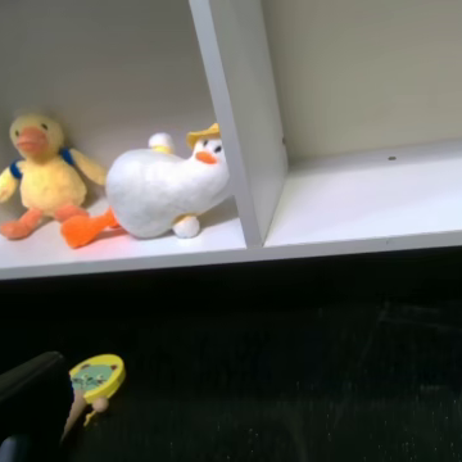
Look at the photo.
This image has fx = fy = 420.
Query: If the image were flipped left-to-right, on which side of the yellow duck plush at <41, 173> would the white goose plush at <164, 186> be, left or right?
Result: Left.
Query: Suppose the yellow duck plush at <41, 173> is centered in the frame; which way should the camera turn to center the white goose plush at <164, 186> instead, left or right?
Result: Right.
